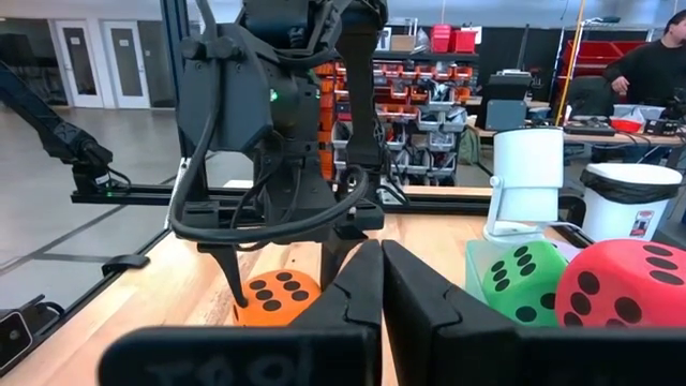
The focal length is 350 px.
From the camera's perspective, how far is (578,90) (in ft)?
8.253

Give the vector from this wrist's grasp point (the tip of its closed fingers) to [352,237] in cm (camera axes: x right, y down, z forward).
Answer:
(-0.3, 2.0, 21.8)

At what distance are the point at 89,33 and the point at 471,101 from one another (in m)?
4.972

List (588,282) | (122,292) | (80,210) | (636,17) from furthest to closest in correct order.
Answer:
(636,17), (80,210), (122,292), (588,282)

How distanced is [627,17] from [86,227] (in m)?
5.137

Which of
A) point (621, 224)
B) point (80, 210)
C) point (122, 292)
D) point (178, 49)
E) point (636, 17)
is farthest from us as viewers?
point (636, 17)

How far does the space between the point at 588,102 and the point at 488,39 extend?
1438 millimetres

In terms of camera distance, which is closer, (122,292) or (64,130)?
(122,292)

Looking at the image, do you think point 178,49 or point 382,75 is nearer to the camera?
point 178,49

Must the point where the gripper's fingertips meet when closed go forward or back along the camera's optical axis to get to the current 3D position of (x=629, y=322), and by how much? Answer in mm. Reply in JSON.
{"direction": "forward", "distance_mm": 112}

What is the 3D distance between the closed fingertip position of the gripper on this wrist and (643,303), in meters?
0.210

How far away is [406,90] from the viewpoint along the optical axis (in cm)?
207.9

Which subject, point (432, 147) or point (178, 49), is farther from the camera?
point (432, 147)

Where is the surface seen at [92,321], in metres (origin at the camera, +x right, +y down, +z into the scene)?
(-0.294, 0.147, 0.405)

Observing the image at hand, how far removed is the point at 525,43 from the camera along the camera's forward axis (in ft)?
11.466

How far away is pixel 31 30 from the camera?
14.769 ft

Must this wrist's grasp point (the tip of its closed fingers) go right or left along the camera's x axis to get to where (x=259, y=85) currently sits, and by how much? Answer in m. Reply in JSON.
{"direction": "left", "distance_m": 0.061}

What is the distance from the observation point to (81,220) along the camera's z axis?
2.390 meters

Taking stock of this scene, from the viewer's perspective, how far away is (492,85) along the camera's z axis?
6.396ft

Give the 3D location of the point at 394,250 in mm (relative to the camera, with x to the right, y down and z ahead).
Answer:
(14, 15, 96)

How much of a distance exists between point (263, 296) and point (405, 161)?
1.960 m

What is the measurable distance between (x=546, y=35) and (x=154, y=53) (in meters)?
4.740

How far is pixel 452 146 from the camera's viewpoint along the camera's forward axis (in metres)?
2.119

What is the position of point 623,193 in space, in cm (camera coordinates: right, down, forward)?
(141.7, -1.2, 175.5)

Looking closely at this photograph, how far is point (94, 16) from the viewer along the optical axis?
4464 millimetres

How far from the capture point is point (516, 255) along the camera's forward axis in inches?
14.06

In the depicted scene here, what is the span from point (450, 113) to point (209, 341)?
2.177m
